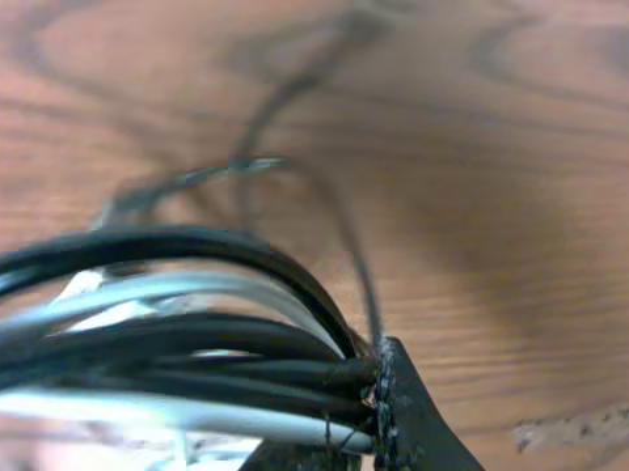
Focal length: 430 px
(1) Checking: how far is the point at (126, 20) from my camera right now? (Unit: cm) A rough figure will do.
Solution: Approx. 22 centimeters.
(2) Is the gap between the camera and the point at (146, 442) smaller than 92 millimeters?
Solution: Nope.
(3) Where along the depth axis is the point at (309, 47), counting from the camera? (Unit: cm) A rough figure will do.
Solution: Approx. 23 centimeters.
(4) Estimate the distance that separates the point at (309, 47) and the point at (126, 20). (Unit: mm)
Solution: Approx. 94 millimeters.
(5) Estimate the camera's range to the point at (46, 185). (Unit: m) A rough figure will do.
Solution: Approx. 0.21 meters.
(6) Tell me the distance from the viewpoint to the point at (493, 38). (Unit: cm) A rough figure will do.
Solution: Approx. 24 centimeters.
